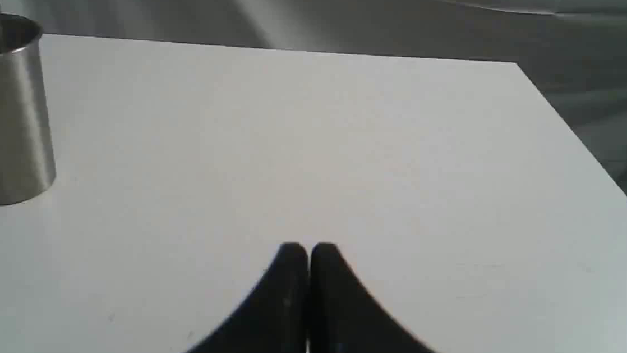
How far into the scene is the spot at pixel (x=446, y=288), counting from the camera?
359 mm
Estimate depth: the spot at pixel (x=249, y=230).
381 mm
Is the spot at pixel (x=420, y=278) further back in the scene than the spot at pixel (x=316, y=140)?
nope
